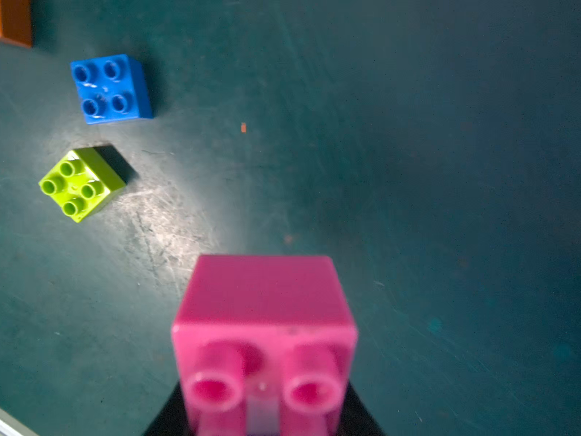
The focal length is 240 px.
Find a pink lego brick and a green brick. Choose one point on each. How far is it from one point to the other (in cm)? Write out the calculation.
Pink lego brick: at (268, 332), depth ≈ 5.6 cm
Green brick: at (81, 184), depth ≈ 14.7 cm
Gap in the image plane ≈ 11.6 cm
Depth gap = 14.7 - 5.6 = 9.1 cm
Straight-line distance = √(gap in the image plane² + depth gap²) = √(11.6² + 9.1²) = 14.7 cm
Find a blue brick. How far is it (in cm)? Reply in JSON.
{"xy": [110, 82], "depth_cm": 13.4}
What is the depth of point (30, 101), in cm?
15.2
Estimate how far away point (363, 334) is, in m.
0.20
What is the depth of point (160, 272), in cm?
18.3
